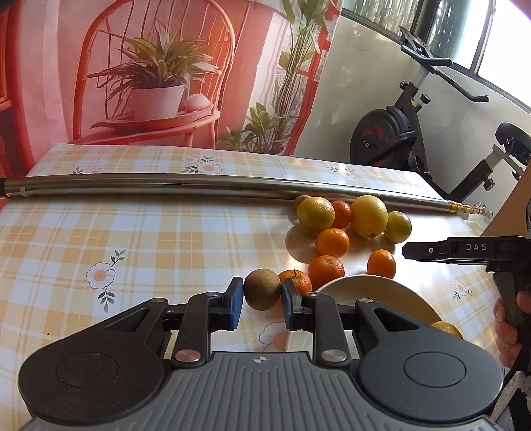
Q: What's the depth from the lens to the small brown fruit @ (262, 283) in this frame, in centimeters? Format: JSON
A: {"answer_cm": 14.0}
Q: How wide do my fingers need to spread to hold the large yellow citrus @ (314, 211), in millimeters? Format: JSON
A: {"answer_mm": 44}
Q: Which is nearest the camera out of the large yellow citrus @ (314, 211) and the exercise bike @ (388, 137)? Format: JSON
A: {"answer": "large yellow citrus"}
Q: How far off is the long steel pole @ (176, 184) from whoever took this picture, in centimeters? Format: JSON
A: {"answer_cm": 28.7}
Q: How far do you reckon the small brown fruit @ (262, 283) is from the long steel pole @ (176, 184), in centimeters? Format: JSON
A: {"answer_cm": 19.8}
